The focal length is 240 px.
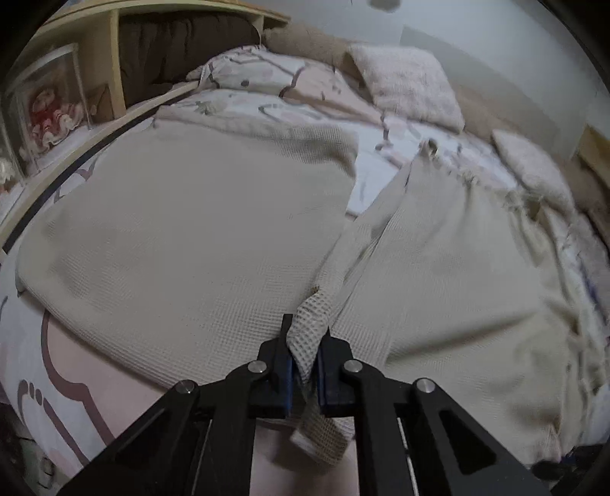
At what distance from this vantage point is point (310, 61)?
61.9cm

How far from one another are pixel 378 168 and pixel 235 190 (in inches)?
9.10

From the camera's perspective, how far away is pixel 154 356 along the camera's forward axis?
0.096m

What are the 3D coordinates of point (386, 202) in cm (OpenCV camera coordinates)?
(9.7, -6.9, 25.2)

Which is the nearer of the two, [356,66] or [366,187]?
[366,187]

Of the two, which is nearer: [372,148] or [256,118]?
[256,118]

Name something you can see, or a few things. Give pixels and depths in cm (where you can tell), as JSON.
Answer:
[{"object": "beige waffle-knit trousers", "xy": [183, 228], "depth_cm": 15.3}, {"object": "pillows", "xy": [408, 84], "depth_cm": 52.0}, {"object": "bed", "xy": [76, 374]}, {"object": "shelf", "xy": [95, 57]}]

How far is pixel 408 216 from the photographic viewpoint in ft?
0.778

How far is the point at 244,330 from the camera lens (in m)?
0.119

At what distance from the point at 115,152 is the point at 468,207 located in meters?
0.500

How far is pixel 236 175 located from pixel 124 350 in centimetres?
17.9

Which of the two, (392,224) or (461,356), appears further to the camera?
(392,224)

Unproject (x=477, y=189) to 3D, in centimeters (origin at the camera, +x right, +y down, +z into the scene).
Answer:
(35.0, -14.5, 35.6)

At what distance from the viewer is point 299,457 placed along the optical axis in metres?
0.090

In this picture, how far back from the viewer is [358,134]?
1.327 ft

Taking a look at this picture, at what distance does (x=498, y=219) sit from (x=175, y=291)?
0.469 metres

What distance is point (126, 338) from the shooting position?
0.313 feet

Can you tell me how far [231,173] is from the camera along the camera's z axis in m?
0.210
